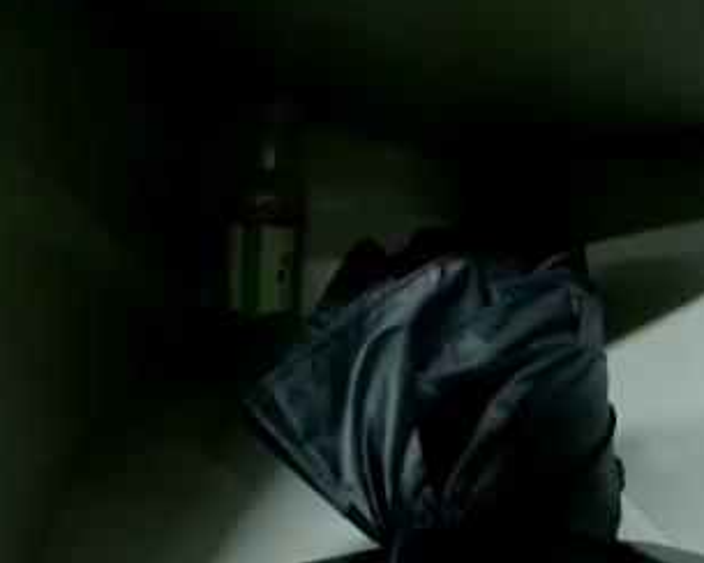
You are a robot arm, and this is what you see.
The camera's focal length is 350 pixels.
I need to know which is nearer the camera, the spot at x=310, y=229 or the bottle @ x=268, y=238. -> The bottle @ x=268, y=238
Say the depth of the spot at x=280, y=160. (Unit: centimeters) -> 32.5 centimeters
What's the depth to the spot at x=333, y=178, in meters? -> 0.382 meters
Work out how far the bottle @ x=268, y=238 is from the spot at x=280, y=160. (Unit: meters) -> 0.067 meters
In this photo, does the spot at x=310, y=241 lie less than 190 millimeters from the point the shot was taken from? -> No
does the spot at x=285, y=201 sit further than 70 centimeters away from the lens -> No
